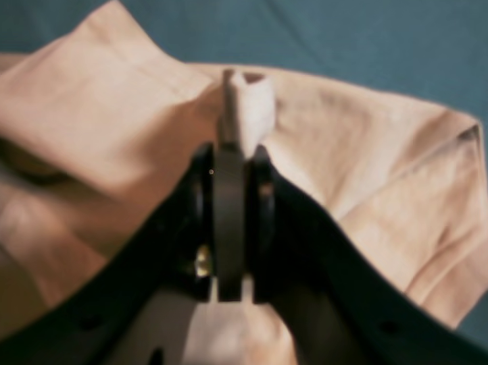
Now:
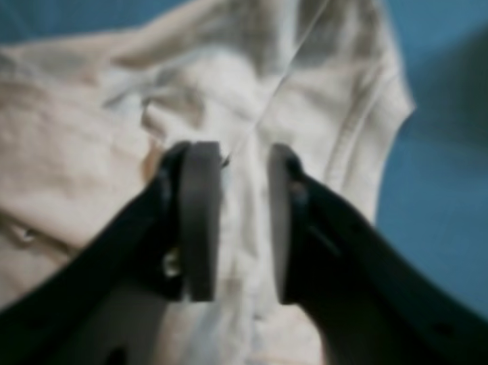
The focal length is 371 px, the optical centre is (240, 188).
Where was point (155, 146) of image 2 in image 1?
hidden
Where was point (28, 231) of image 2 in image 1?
hidden
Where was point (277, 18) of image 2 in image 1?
[370, 139]
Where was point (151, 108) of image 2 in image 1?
hidden
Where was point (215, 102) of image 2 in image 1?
hidden
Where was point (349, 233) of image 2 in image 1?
on the gripper
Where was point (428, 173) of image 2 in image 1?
out of view
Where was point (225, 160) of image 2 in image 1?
hidden
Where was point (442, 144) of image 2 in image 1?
out of view
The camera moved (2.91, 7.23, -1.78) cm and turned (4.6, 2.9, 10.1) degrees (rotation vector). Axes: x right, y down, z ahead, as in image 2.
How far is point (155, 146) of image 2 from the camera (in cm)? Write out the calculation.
Same point in image 1: hidden, so can't triangulate
Estimated depth ~ 19.3 cm
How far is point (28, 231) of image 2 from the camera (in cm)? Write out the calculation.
Same point in image 1: hidden, so can't triangulate
Estimated depth ~ 20.9 cm
